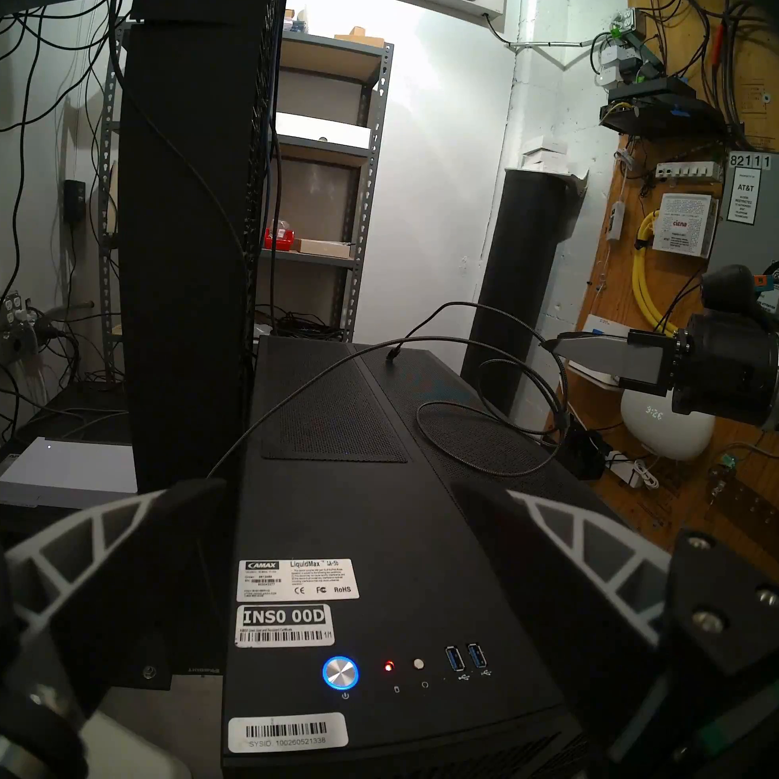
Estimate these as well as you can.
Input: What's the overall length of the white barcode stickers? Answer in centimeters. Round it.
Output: Roughly 7 cm
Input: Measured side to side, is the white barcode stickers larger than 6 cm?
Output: No
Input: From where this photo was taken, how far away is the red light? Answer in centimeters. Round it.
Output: Roughly 18 cm
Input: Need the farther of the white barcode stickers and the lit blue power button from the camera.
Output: The white barcode stickers
